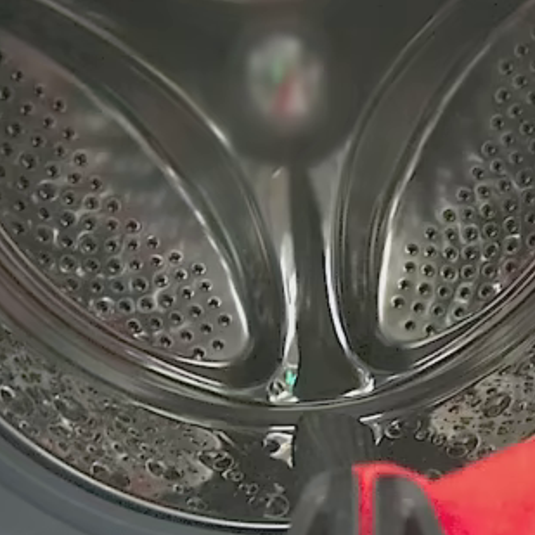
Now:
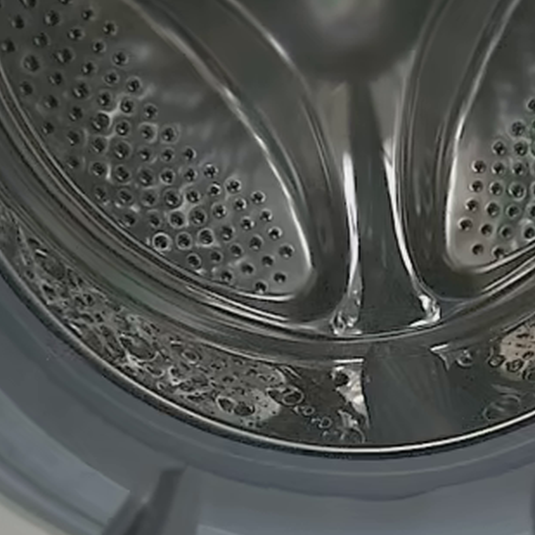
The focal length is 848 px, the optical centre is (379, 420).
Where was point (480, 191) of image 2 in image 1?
[412, 271]
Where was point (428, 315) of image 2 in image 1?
[361, 386]
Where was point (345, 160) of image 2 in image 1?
[283, 237]
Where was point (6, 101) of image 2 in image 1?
out of view
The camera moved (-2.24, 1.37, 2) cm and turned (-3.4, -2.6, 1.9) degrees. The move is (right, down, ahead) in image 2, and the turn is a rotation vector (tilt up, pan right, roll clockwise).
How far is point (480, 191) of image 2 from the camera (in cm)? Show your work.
Same point in image 1: (412, 271)
Lens distortion: small
With the camera's turn undone = (412, 271) rotated by (3.4, 2.6, -1.9) degrees = (445, 216)
Parallax in x = 445 − 480 = -35 px
Pixels from centre = 445 − 379 = 66 px
Depth = (focal length × move right − pixels from centre × move ahead) ÷ parallax = (848 × (-2.24) − 66 × 2) ÷ (-35) = (-1899.52 − 132) ÷ (-35) = -2031.52 ÷ (-35) = 58.0 cm
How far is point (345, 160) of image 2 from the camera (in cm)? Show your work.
Same point in image 1: (283, 237)
Lens distortion: small
With the camera's turn undone = (283, 237) rotated by (3.4, 2.6, -1.9) degrees = (314, 187)
Parallax in x = 314 − 345 = -31 px
Pixels from centre = 314 − 379 = -65 px
Depth = (focal length × move right − pixels from centre × move ahead) ÷ parallax = (848 × (-2.24) − (-65) × 2) ÷ (-31) = (-1899.52 − (-130)) ÷ (-31) = -1769.52 ÷ (-31) = 57.1 cm
